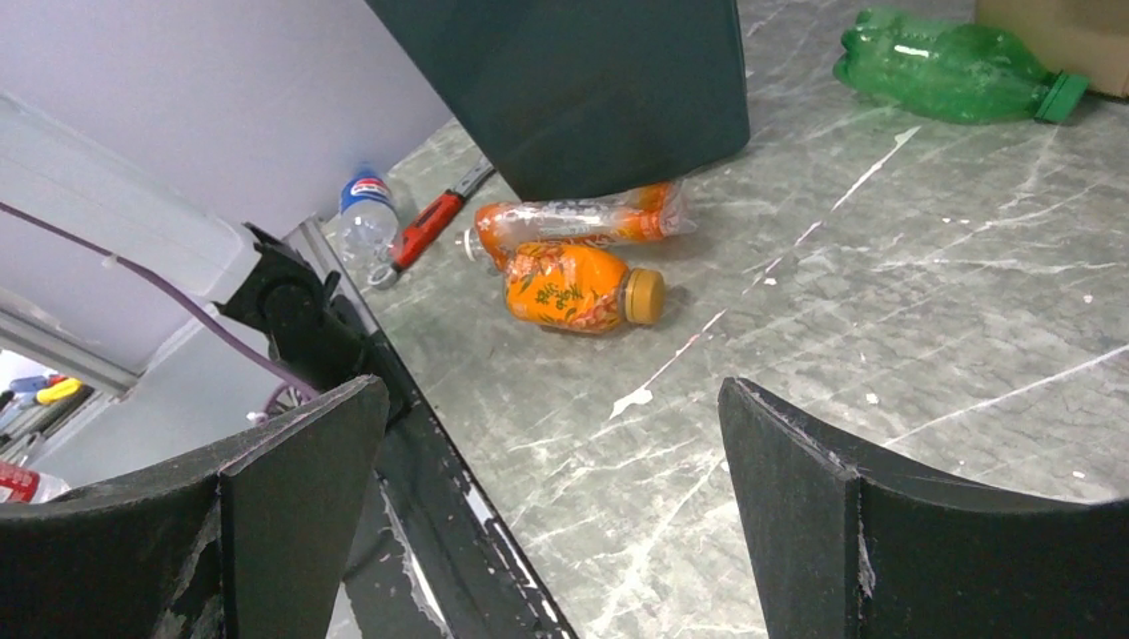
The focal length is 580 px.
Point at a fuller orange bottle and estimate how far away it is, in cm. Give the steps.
Pixel: (574, 289)
Endpoints: (506, 281), (664, 298)
Size in pixels = √((664 - 506)² + (298 - 281)²) = 159 px
True size ≈ 11.9 cm
Distance = focal length × true size / size in pixels = 580 × 11.9 / 159 = 43.4 cm
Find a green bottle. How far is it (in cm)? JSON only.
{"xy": [957, 72], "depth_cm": 40.7}
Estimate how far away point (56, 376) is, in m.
0.770
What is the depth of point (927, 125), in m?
0.441
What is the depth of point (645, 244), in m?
0.489
